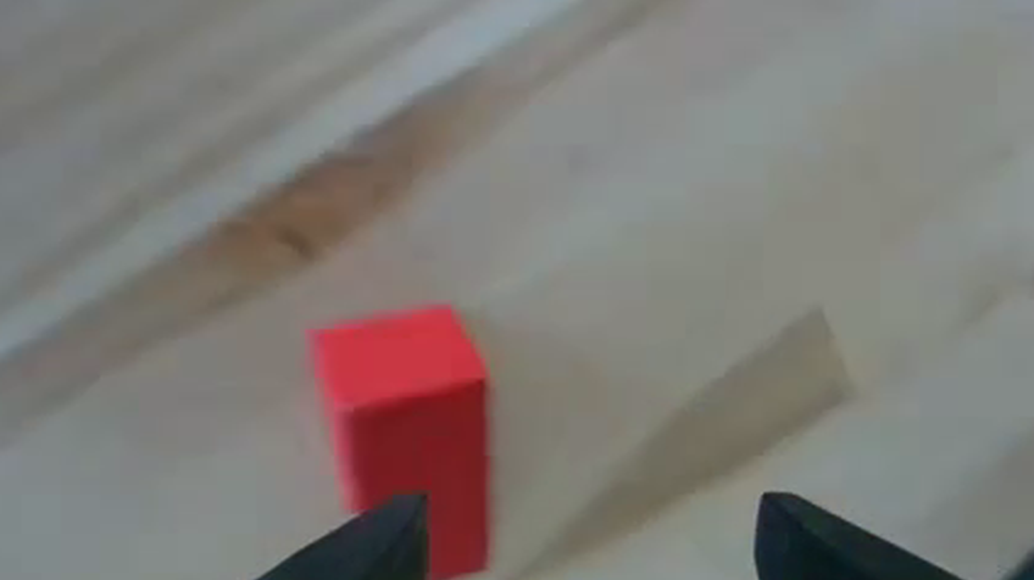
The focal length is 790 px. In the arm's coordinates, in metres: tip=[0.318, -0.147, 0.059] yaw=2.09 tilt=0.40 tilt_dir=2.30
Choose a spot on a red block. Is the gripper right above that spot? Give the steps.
Red block: pixel (396, 361)
Spot straight below the gripper: (476, 419)
Offset right in the picture ≈ -0.015 m
Offset up in the picture ≈ 0.013 m
Picture right, in the arm's axes = (cos(yaw), sin(yaw)) = (cos(2.09), sin(2.09)) = (-0.496, 0.868)
Picture up, in the arm's axes = (-sin(yaw), cos(yaw)) = (-0.868, -0.496)
Move = offset right · picture right + offset up · picture up = -0.015 · (-0.496, 0.868) + 0.013 · (-0.868, -0.496) = (-0.004, -0.019) m
Target = tip + move = (0.318, -0.147) + (-0.004, -0.019) = (0.314, -0.166) m
Distance to move = √((-0.004)² + (-0.019)²) = 0.019 m
Lined up (within 0.02 m)? 0.019 < 0.02, so yes
